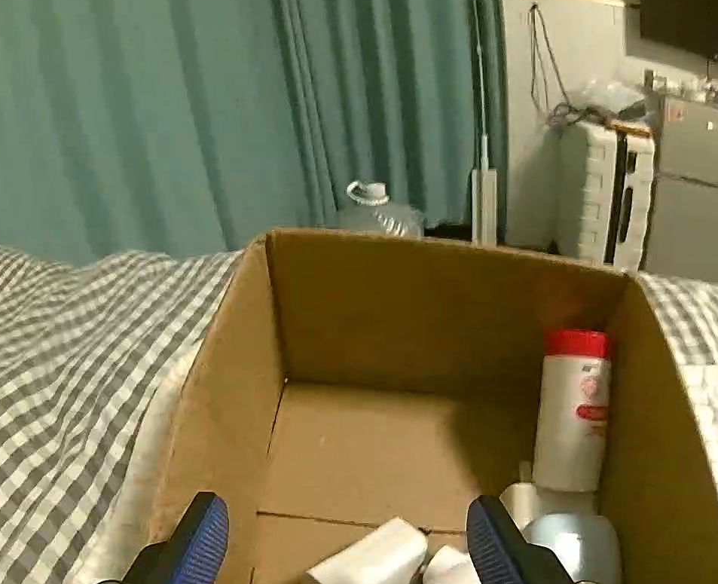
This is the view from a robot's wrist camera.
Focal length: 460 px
Query: I'm trying to figure out if the surface at (472, 457) or the surface at (706, 184) is closer to the camera. Which?
Result: the surface at (472, 457)
Query: What's the distance between the surface at (264, 142) and the surface at (41, 458)?
Result: about 66 inches
Query: Point to an open cardboard box, then give the depth in inches.
Result: (438, 288), 9 inches
Query: Find the pale blue rounded bottle and give the pixel.
Result: (575, 547)
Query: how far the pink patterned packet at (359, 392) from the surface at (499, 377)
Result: I don't see the pink patterned packet anywhere in the frame.
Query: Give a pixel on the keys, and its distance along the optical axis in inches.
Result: This photo doesn't show any keys.
Query: Locate a red cap and estimate the distance from the camera (inches).
Result: (577, 343), 8 inches
